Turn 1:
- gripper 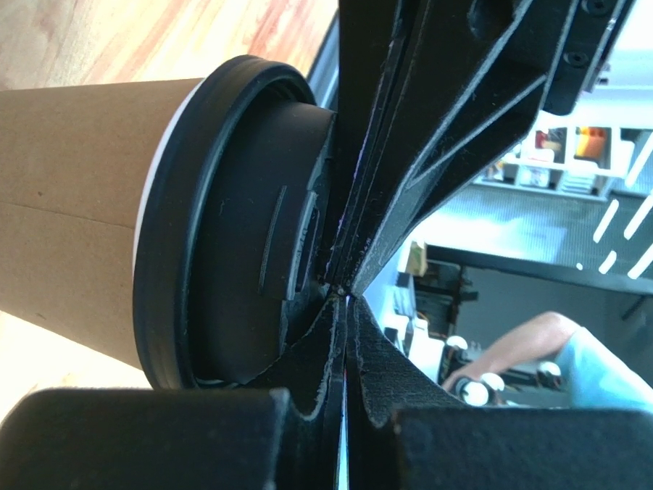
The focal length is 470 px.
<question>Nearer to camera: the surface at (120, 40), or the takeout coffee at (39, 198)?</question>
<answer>The takeout coffee at (39, 198) is the nearer one.</answer>
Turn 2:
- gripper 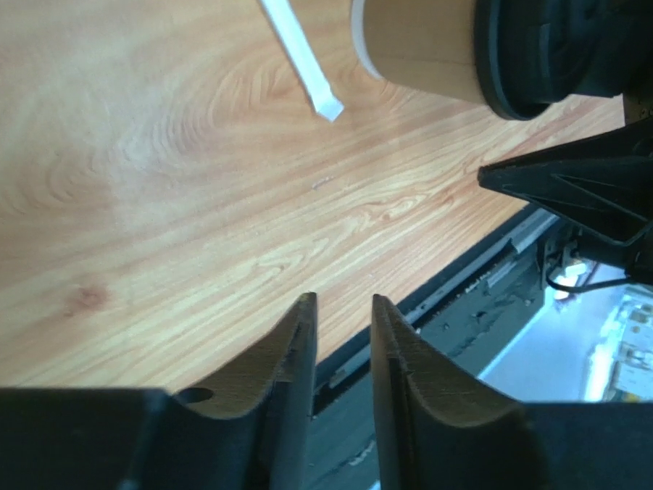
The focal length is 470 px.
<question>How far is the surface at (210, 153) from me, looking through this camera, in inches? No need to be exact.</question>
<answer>The depth is 8 inches.</answer>
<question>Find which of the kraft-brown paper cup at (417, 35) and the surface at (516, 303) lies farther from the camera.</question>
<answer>I'd go with the surface at (516, 303).</answer>
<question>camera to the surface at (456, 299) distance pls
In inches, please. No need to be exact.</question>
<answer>Approximately 16 inches.</answer>
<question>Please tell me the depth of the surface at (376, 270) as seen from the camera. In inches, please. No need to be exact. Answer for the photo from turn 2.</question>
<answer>13 inches or so.</answer>
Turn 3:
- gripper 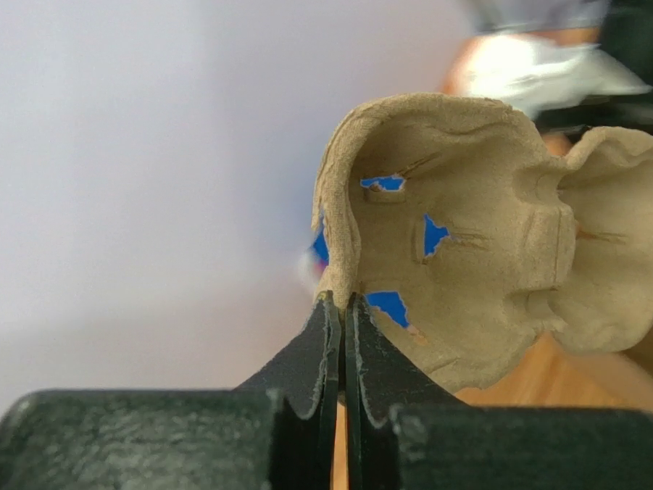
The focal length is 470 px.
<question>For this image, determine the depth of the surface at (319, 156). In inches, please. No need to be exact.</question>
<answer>Its depth is about 32 inches.</answer>
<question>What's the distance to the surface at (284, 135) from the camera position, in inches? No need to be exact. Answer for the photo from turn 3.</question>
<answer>Somewhere near 30 inches.</answer>
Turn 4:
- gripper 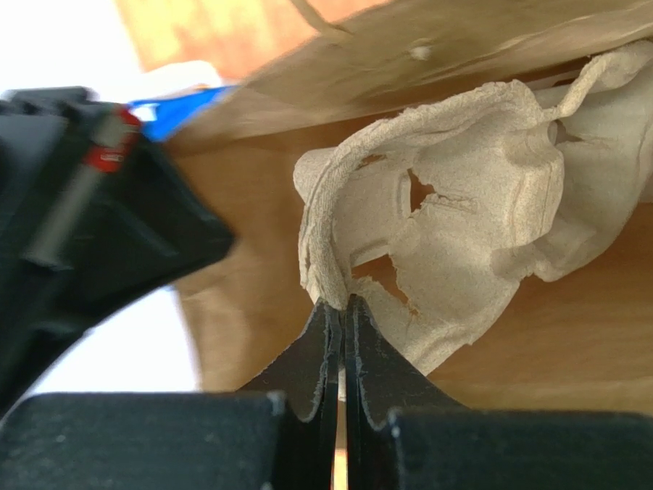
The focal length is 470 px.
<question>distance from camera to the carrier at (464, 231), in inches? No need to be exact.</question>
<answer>About 7 inches from the camera.</answer>
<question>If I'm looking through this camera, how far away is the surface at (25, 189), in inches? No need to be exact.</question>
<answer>The surface at (25, 189) sits about 5 inches away.</answer>
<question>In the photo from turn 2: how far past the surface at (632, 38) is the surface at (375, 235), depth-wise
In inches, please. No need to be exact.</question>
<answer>Approximately 3 inches.</answer>
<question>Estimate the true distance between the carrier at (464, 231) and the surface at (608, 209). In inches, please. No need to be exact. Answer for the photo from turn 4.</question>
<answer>Close to 3 inches.</answer>
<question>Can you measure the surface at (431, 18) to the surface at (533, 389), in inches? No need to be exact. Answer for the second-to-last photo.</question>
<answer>27 inches</answer>
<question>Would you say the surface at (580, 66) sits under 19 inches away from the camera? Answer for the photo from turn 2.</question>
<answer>yep</answer>
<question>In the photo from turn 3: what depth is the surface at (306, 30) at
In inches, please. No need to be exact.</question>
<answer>The surface at (306, 30) sits about 29 inches away.</answer>
